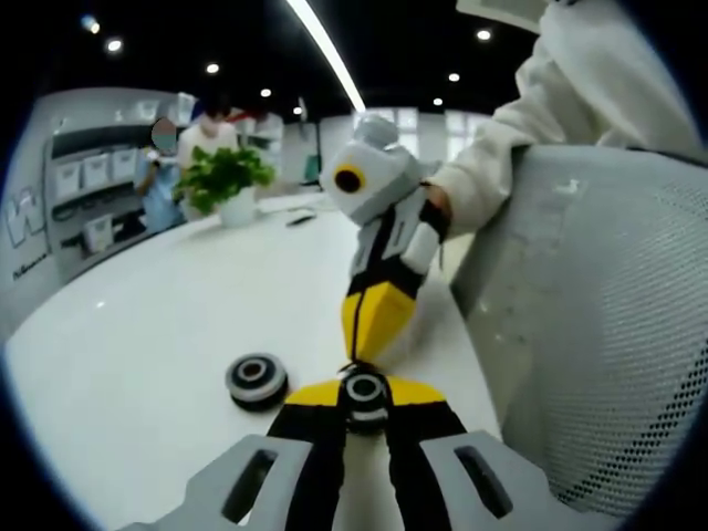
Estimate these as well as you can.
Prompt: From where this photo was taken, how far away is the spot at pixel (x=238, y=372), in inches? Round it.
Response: 5

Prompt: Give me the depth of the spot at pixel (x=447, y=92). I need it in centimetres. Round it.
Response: 348

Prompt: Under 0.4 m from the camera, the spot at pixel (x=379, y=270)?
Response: yes

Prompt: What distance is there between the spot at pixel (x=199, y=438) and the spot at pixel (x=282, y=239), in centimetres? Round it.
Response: 45

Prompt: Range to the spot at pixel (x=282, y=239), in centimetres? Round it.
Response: 50

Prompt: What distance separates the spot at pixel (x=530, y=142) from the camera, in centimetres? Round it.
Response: 20

